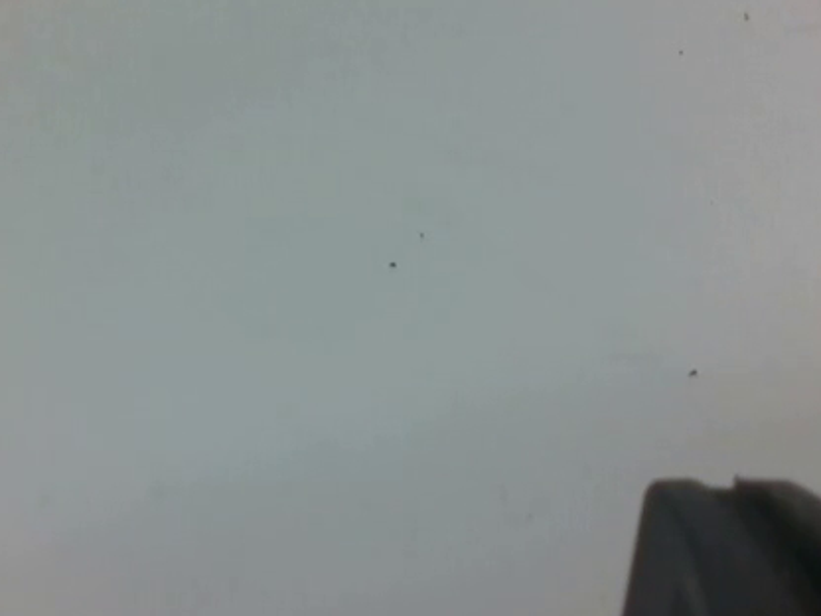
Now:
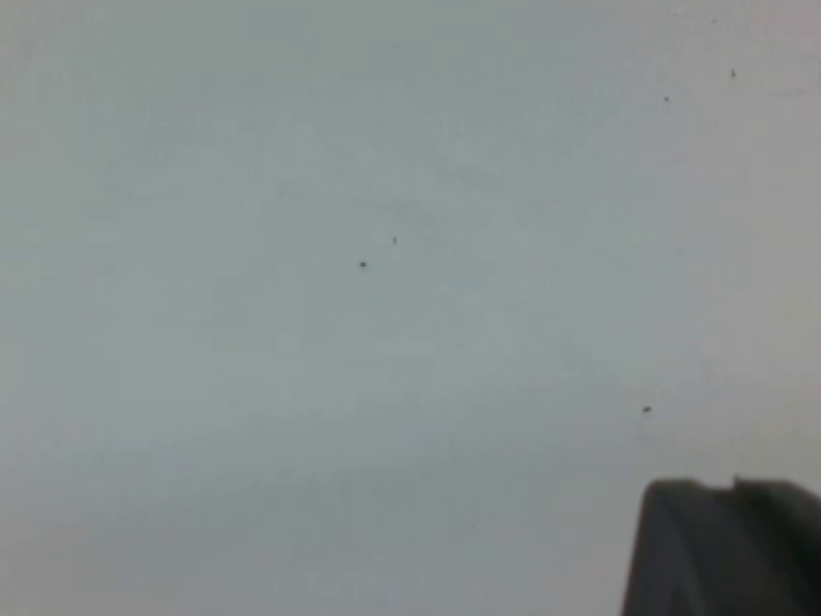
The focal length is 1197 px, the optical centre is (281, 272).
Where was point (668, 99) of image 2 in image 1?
[681, 54]
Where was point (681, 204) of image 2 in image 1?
[705, 160]
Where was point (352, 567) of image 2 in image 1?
[409, 574]
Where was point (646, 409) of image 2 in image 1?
[691, 374]
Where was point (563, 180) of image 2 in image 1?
[582, 152]
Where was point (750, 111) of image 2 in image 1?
[767, 54]
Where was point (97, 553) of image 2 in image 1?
[158, 590]
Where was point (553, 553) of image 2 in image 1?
[609, 535]
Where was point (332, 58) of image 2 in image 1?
[339, 61]
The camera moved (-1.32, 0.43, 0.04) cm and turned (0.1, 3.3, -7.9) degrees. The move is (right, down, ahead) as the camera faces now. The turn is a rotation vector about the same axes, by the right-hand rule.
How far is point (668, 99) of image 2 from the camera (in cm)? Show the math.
Same point in image 1: (681, 54)
Lens distortion: small
Without the rotation = (681, 54) rotated by (-0.1, -3.3, 7.9) degrees = (631, 111)
Shift in x = 631 - 668 = -37 px
Pixels from centre = 631 - 281 = 350 px
Depth = (focal length * move right - pixels from centre * move ahead) / shift = (1197 * (-1.32) - 350 * 0.04) / (-37) = (-1580.04 - 14) / (-37) = -1594.04 / (-37) = 43.1 cm
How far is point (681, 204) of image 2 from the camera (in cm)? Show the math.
Same point in image 1: (705, 160)
Lens distortion: small
Without the rotation = (705, 160) rotated by (-0.1, -3.3, 7.9) degrees = (640, 218)
Shift in x = 640 - 681 = -41 px
Pixels from centre = 640 - 281 = 359 px
Depth = (focal length * move right - pixels from centre * move ahead) / shift = (1197 * (-1.32) - 359 * 0.04) / (-41) = (-1580.04 - 14.36) / (-41) = -1594.4 / (-41) = 38.9 cm
